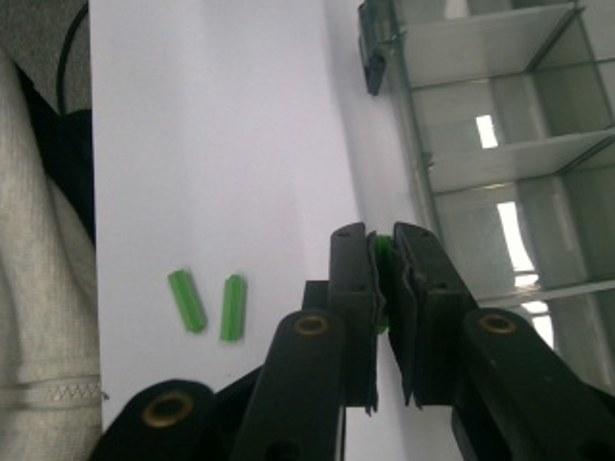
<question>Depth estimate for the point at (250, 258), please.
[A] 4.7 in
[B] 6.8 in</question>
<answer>[B]</answer>
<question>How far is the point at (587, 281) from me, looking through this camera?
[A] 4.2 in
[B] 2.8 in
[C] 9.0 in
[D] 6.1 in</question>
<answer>[D]</answer>
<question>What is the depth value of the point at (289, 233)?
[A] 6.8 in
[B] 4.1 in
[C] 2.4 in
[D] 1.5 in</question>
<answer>[A]</answer>
